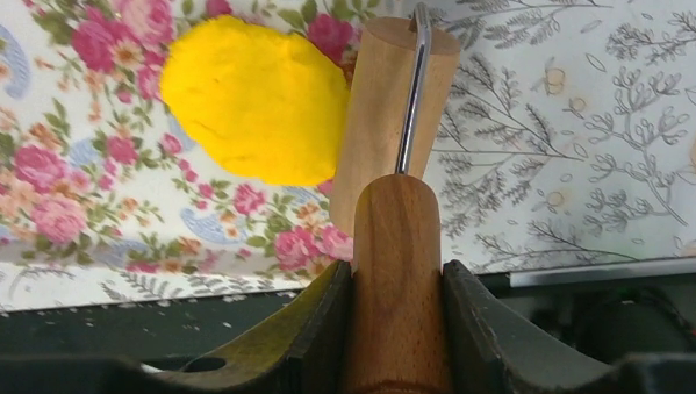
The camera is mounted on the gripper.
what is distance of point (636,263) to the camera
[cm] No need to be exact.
The depth is 29 cm.
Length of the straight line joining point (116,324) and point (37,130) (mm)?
approx 134 mm
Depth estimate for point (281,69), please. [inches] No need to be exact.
Somewhere near 10 in.
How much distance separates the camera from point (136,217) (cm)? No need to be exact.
Maybe 32 cm.
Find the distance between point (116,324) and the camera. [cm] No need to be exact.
The depth is 35 cm.
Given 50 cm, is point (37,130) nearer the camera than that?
Yes
